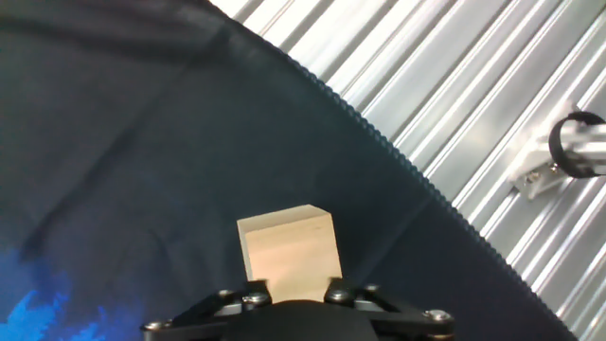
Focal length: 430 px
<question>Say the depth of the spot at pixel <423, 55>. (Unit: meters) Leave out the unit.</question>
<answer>0.371</answer>
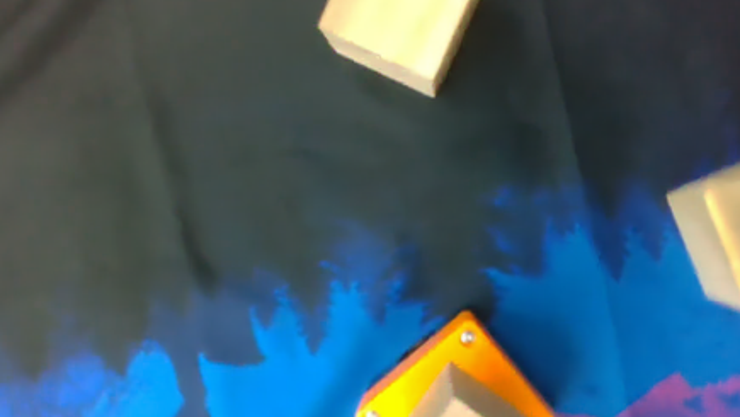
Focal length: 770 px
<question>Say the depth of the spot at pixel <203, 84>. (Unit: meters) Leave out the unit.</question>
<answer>0.427</answer>
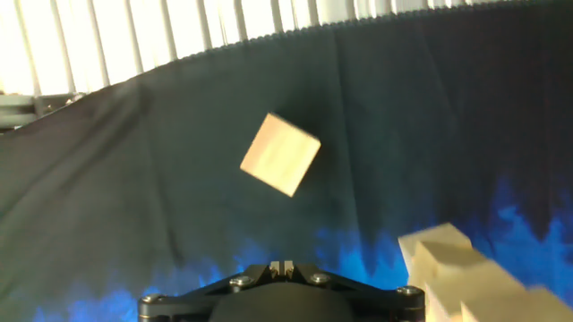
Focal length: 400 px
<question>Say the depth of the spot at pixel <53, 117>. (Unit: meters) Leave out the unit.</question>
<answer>0.456</answer>
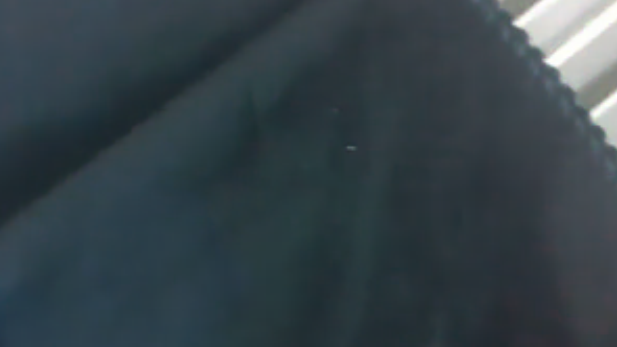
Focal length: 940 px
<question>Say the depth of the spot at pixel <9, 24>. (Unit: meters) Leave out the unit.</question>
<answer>0.306</answer>
